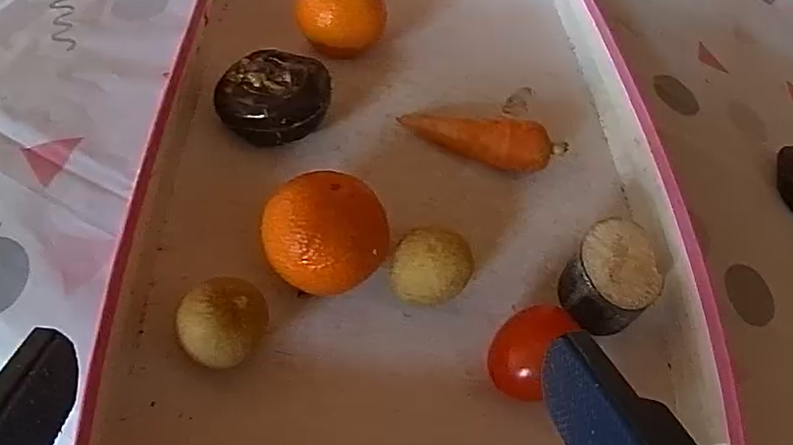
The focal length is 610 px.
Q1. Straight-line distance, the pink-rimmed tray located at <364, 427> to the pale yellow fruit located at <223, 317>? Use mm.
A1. Close to 53 millimetres.

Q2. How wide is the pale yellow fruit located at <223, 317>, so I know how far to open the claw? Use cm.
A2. About 2.4 centimetres, judging by the image.

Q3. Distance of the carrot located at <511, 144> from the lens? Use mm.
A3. Somewhere near 219 millimetres.

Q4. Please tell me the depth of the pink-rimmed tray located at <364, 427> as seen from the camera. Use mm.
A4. Maybe 165 millimetres.

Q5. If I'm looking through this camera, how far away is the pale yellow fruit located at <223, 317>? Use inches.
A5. Depth: 6.4 inches.

